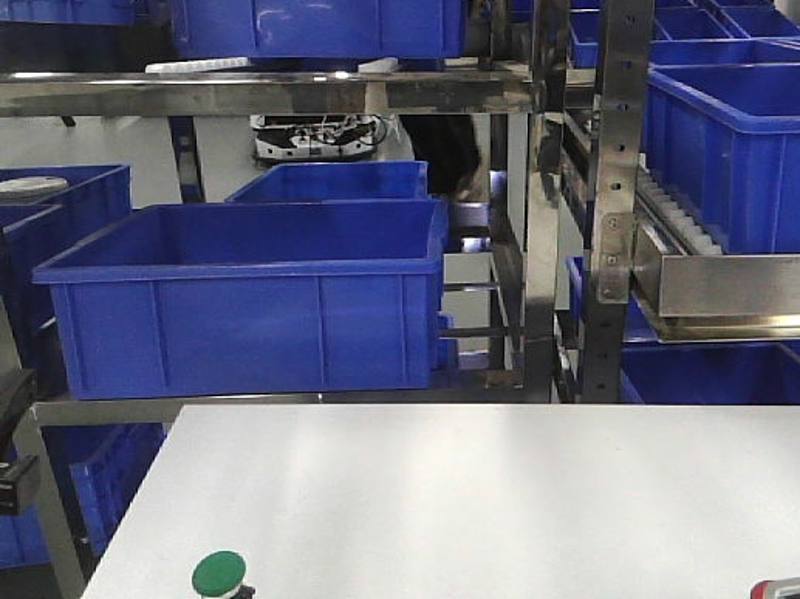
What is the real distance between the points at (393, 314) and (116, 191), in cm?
89.9
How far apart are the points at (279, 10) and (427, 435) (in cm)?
71.9
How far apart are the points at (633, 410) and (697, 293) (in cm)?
15.1
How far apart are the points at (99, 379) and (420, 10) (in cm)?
69.7
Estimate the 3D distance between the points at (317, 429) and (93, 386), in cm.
32.8
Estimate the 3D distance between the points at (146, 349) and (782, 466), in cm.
75.0
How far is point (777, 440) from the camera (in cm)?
81.4
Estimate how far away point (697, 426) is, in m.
0.837
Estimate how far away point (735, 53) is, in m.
1.683
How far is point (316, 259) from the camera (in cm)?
122.1
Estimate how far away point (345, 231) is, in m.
1.226
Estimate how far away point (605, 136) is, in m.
0.878
